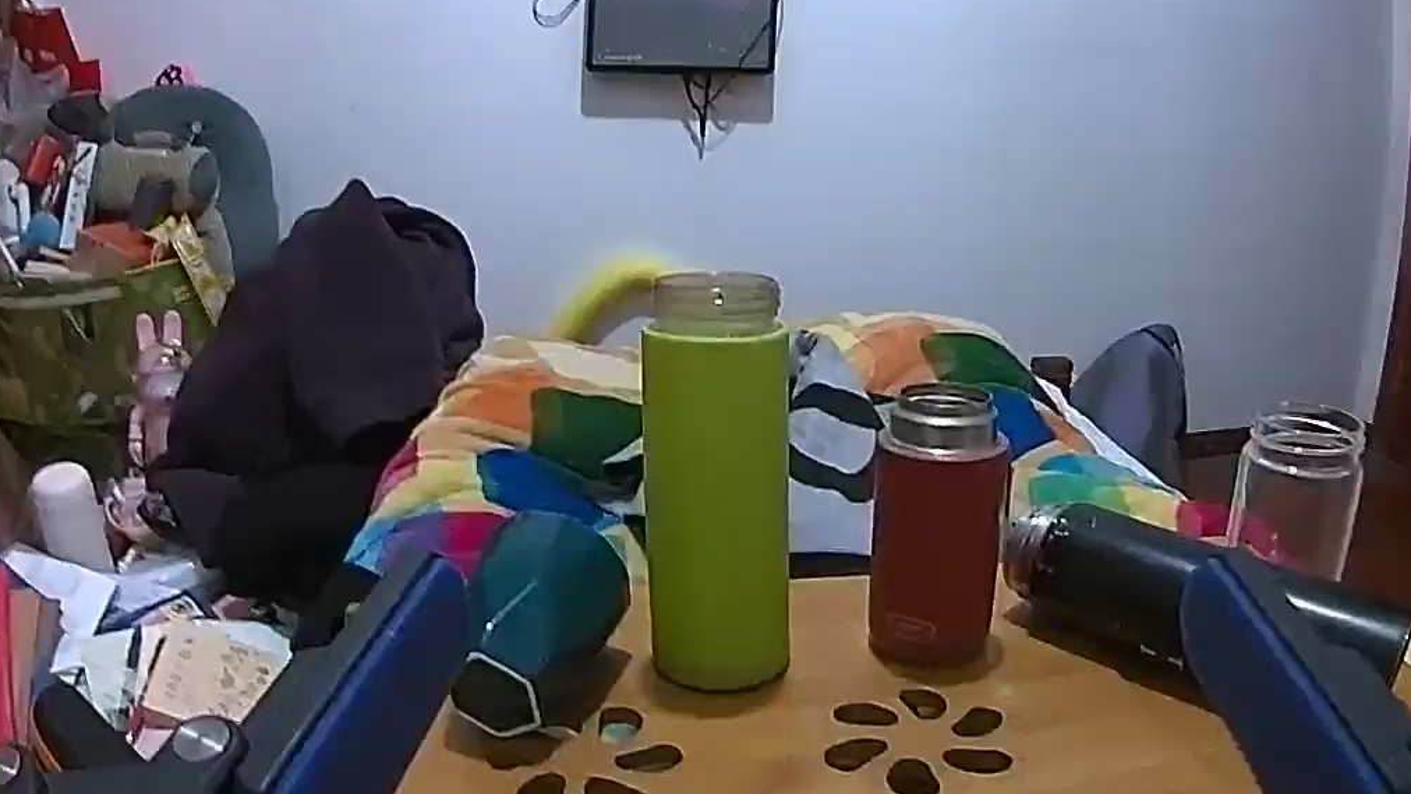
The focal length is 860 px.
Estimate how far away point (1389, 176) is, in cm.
222.4
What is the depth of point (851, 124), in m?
1.903
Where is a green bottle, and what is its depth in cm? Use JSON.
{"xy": [715, 346], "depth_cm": 33.1}
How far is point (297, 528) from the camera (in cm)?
69.0
